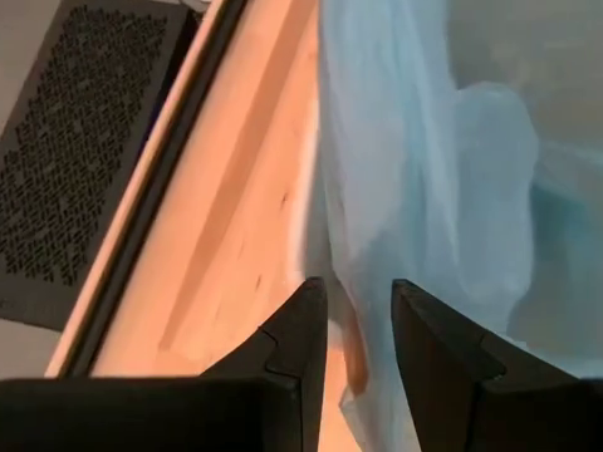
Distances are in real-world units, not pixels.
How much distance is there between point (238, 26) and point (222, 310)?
336 mm

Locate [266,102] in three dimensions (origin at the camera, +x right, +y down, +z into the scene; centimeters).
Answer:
(-3.8, -14.0, 46.6)

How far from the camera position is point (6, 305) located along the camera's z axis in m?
0.626

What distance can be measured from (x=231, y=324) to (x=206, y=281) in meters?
0.050

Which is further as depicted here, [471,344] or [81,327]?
[81,327]

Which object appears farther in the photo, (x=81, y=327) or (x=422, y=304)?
(x=81, y=327)

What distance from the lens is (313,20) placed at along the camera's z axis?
489mm

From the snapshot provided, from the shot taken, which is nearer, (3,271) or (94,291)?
(94,291)

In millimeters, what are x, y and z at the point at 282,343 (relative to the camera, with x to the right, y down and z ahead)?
(-3, 20, 69)

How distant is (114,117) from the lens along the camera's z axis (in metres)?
0.700

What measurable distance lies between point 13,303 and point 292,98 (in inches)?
20.35

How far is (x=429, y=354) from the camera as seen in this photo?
0.077 metres

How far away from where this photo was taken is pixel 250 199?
1.432ft

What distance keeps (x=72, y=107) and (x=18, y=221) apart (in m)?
0.209

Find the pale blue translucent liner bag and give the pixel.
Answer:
(451, 163)

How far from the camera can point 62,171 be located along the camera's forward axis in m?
0.681

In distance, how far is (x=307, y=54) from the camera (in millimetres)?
478

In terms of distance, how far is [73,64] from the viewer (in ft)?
2.421
